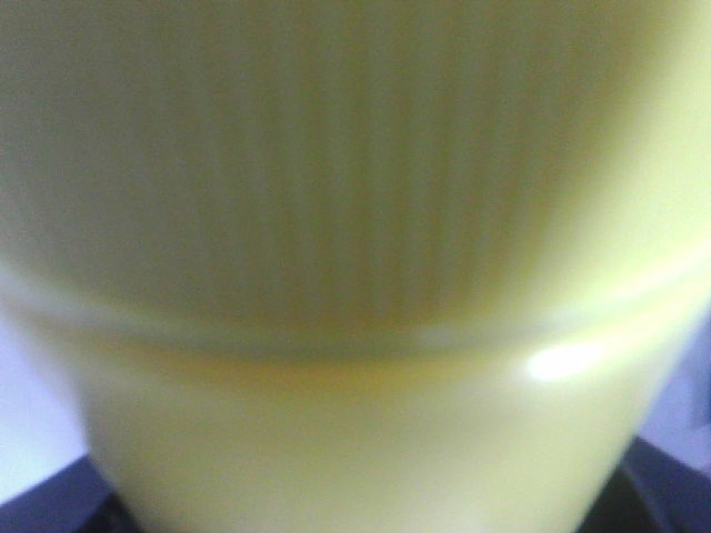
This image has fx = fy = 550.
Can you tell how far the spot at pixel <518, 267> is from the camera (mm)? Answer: That's 129 millimetres.
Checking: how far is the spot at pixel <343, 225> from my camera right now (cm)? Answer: It's roughly 7 centimetres from the lens.
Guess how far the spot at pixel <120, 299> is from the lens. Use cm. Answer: The spot at pixel <120, 299> sits about 7 centimetres away.
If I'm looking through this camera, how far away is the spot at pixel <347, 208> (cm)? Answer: The spot at pixel <347, 208> sits about 7 centimetres away.
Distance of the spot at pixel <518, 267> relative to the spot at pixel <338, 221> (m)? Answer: The distance is about 0.08 metres.
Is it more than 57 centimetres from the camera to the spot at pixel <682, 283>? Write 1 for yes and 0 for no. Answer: 0
